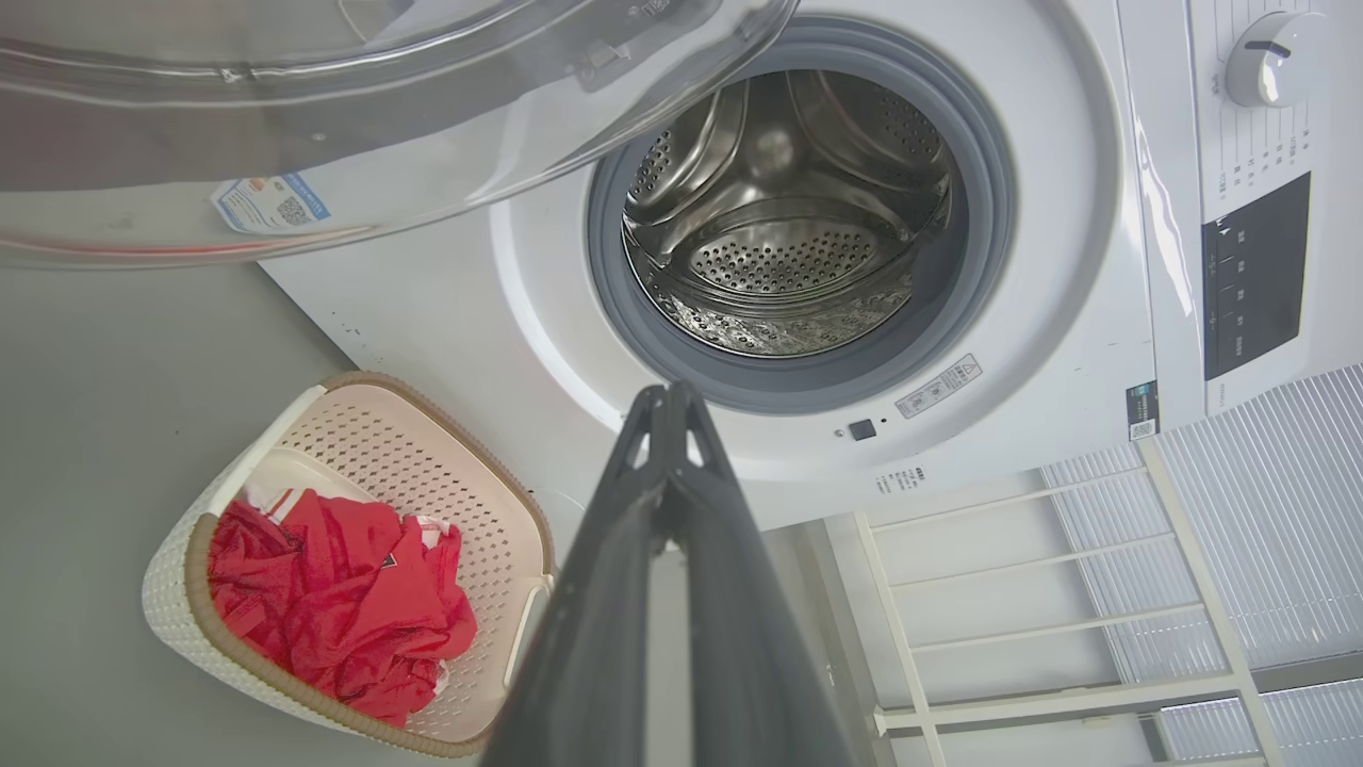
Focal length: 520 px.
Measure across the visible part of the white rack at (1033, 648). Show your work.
True size ~ 81.9 cm
Opposite edges: (905, 681), (1222, 600)
Apparent size = sqrt((1222 - 905)**2 + (681 - 600)**2) = 327 px
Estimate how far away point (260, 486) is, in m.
0.448
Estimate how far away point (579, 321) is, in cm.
51.2
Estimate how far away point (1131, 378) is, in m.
0.446
